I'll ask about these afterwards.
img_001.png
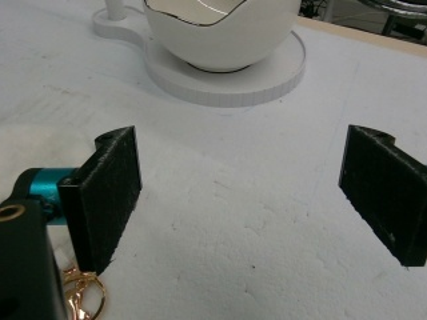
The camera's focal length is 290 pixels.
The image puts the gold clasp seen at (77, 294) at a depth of 15.6 centimetres.
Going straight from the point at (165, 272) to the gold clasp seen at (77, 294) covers 4.8 centimetres.
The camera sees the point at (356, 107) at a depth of 26.4 centimetres.
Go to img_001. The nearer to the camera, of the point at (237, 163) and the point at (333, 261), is the point at (333, 261).
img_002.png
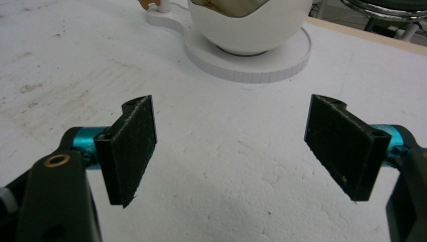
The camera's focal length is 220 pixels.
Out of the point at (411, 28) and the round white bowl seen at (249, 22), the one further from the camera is the point at (411, 28).
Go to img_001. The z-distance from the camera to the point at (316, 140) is 23.3 centimetres.
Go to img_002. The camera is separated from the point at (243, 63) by 25.0 centimetres.
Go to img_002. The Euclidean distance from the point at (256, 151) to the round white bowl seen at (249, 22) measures 11.9 centimetres.
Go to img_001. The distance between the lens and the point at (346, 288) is 15.8 centimetres.
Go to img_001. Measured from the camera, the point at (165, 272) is 16.4 centimetres away.
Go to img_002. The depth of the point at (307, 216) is 15.4 centimetres.
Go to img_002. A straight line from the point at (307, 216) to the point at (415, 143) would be 9.5 centimetres long.
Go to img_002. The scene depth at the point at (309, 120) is 11.3 centimetres.
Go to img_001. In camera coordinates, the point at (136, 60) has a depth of 30.4 centimetres.
